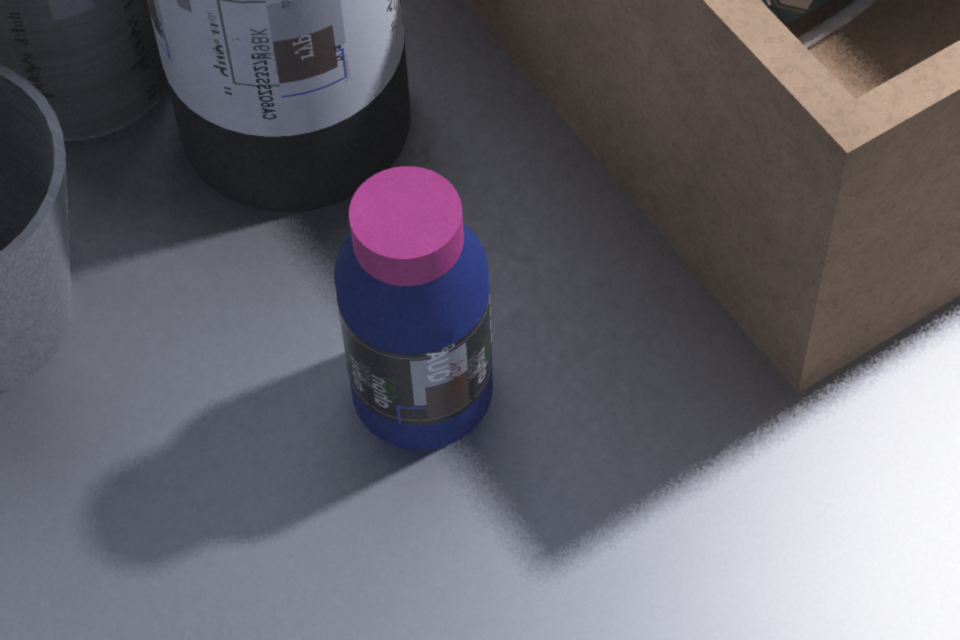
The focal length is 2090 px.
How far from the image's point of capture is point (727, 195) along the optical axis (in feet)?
1.970

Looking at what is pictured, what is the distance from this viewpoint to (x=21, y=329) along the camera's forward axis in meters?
0.607

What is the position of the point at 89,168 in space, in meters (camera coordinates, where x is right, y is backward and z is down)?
(-0.127, -0.678, -0.049)

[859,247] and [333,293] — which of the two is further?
[333,293]

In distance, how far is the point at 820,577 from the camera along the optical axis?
1.949 ft

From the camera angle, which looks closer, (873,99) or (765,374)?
(873,99)

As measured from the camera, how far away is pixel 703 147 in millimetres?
599

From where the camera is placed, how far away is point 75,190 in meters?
0.673

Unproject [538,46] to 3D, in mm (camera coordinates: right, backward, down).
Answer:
(19, -671, -88)

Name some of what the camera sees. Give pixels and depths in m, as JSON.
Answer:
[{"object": "bottle", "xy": [414, 311], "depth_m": 0.561}]

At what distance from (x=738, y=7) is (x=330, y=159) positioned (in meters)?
0.153

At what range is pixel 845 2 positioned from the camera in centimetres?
70.3

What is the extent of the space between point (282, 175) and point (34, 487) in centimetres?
12.2

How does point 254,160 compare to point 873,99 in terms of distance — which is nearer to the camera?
point 873,99

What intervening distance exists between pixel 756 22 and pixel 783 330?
4.14 inches

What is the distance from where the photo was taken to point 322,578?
59.8cm

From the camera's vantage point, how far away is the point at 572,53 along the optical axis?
64.9 centimetres

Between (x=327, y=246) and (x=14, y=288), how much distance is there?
11.2cm
